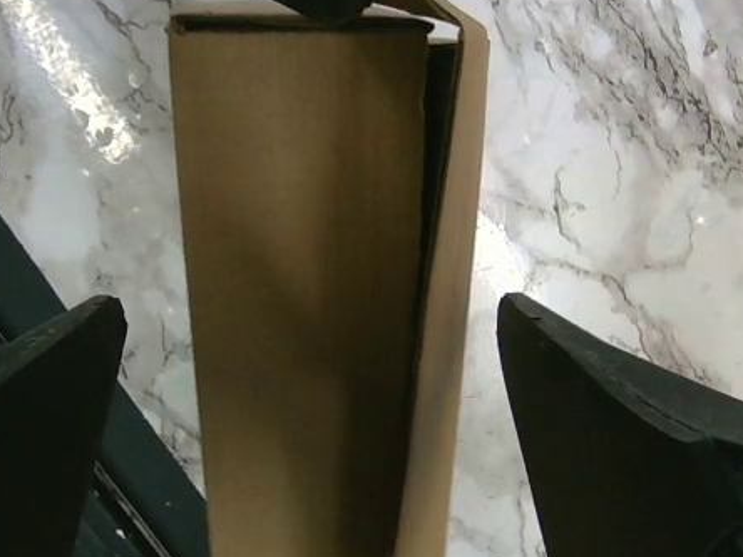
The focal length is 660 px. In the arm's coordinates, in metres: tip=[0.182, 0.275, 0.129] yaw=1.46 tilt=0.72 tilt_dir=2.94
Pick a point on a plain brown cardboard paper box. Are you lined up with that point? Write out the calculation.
Plain brown cardboard paper box: pixel (332, 141)
Spot straight below the gripper: (307, 307)
Offset right in the picture ≈ 0.006 m
Offset up in the picture ≈ 0.037 m
Picture right, in the arm's axes = (cos(yaw), sin(yaw)) = (cos(1.46), sin(1.46)) = (0.111, 0.994)
Picture up, in the arm's axes = (-sin(yaw), cos(yaw)) = (-0.994, 0.111)
Move = offset right × picture right + offset up × picture up = 0.006 × (0.111, 0.994) + 0.037 × (-0.994, 0.111) = (-0.036, 0.010) m
Goal = tip + move = (0.182, 0.275) + (-0.036, 0.010) = (0.146, 0.285) m
Length of the move = √((-0.036)² + 0.010²) = 0.037 m
Lined up (within 0.02 m)? 0.037 ≥ 0.02, so no
